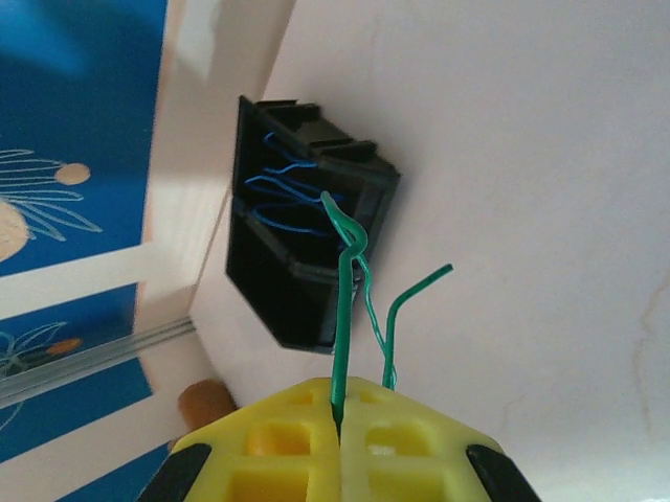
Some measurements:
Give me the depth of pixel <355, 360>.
About 50.5 centimetres.
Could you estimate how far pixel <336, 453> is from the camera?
6.2 centimetres or so.
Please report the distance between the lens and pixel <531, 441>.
33.8 centimetres from the camera.
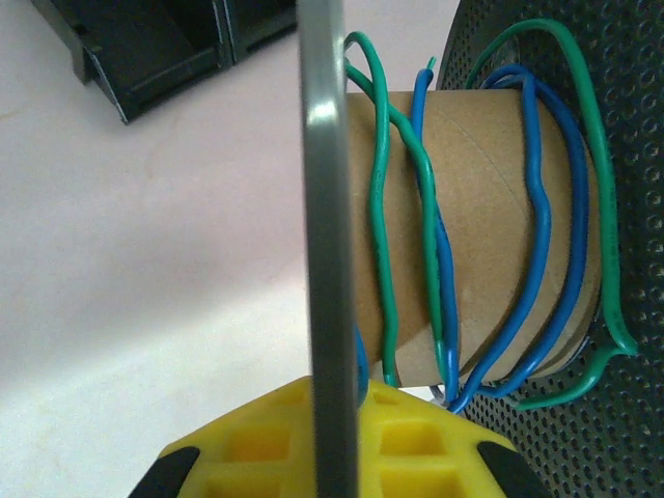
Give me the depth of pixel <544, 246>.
About 9.6 centimetres.
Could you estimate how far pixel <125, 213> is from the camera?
36.1 centimetres or so.
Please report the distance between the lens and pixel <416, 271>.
10.0 centimetres from the camera.
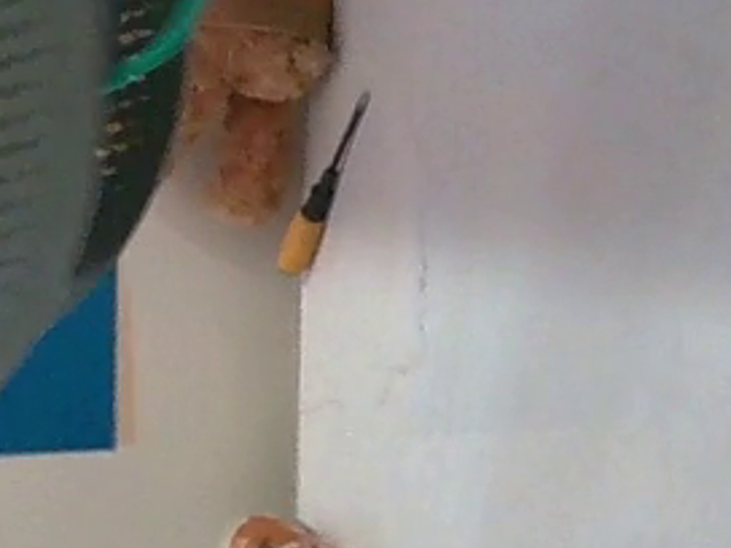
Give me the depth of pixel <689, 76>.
About 40.5 centimetres.
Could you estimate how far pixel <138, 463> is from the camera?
81.4 centimetres or so.
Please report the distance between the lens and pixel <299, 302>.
85.6 centimetres from the camera.
